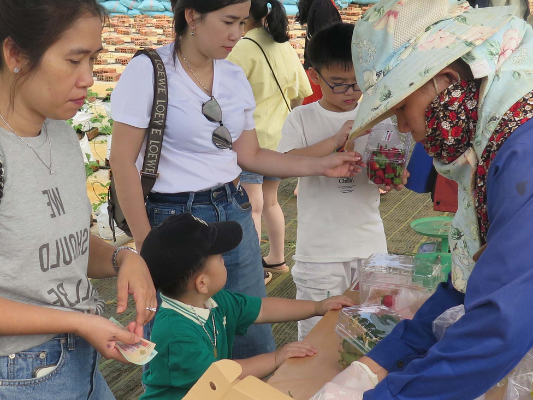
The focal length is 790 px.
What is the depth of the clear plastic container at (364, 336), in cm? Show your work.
Opposite edges: (342, 368), (399, 315)
Real size: about 17.9 cm
Size in pixels = sqrt((399 - 342)^2 + (368 - 315)^2) = 78 px
Depth = focal length * real size / size in pixels = 790 * 17.9 / 78 = 181.3 cm
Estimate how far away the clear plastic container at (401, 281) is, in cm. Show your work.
Opposite edges: (359, 280), (441, 280)
Real size: about 22.0 cm
Size in pixels = 441 - 359 = 82 px
Depth = focal length * real size / size in pixels = 790 * 22.0 / 82 = 212.0 cm
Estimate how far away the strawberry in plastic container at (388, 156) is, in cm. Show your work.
Opposite edges: (395, 117), (380, 186)
Real size: about 21.4 cm
Size in pixels = sqrt((395 - 380)^2 + (186 - 117)^2) = 71 px
Depth = focal length * real size / size in pixels = 790 * 21.4 / 71 = 238.1 cm
